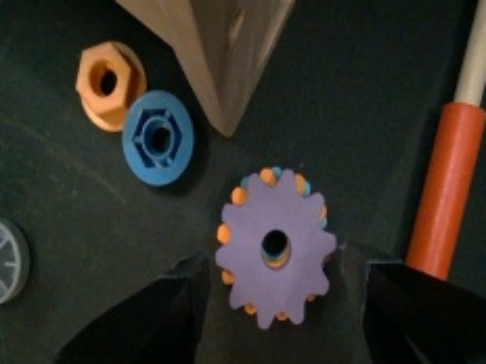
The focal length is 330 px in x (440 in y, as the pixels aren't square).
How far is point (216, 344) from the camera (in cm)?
17.4
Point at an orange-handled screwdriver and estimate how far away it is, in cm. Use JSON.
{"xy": [461, 126], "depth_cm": 15.5}
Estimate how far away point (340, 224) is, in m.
0.173
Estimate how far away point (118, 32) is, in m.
0.167
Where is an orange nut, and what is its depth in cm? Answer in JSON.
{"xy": [112, 76], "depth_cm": 16.5}
